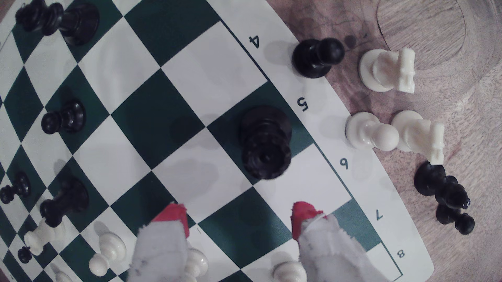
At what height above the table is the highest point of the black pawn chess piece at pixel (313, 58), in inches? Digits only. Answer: 1.2
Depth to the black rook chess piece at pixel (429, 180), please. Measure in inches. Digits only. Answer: 5.9
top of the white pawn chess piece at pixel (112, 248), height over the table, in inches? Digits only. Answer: 1.1
